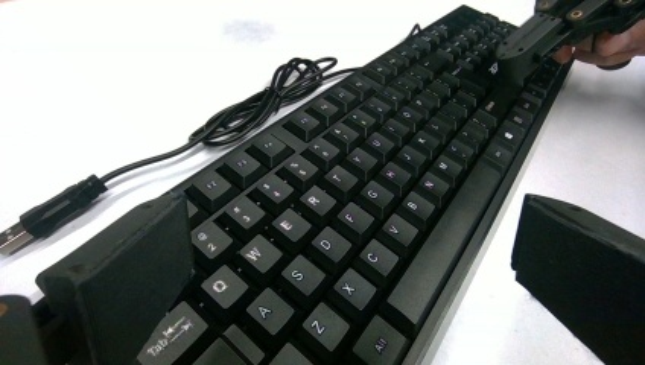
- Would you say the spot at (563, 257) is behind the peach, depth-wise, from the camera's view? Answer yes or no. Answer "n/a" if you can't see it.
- n/a
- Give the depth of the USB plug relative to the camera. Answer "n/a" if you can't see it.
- 5.8 in
